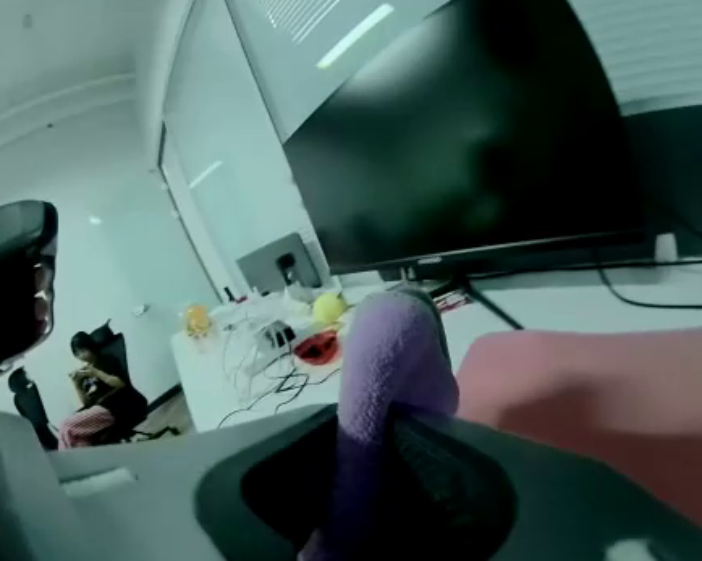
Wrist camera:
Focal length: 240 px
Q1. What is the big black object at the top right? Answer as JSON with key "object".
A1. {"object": "monitor"}

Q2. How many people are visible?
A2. There is one person visible.

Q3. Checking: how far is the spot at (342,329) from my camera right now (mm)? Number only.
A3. 551

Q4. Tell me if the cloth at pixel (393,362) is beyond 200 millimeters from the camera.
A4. no

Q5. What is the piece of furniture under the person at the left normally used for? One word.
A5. Sitting

